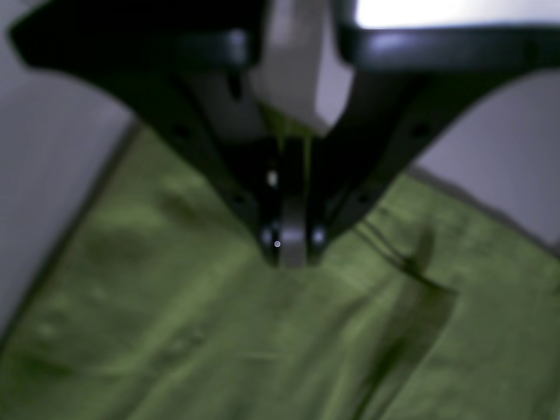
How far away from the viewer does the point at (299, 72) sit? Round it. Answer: 13 cm
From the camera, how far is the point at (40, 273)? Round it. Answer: 9 cm
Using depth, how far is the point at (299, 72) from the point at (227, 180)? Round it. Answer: 8 cm
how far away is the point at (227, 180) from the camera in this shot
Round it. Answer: 8 cm
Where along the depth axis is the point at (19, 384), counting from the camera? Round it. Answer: 9 cm
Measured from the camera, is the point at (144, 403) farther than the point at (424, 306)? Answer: No
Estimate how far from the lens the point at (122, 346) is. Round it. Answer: 10 cm
